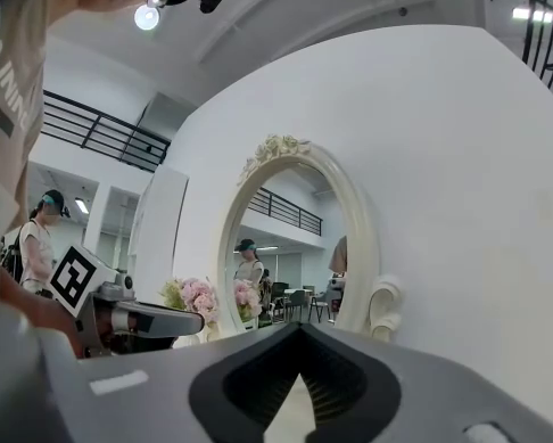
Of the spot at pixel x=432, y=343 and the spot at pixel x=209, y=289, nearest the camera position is the spot at pixel x=432, y=343.
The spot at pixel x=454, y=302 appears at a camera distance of 17.6 centimetres.
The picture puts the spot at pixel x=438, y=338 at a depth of 17.2 centimetres.
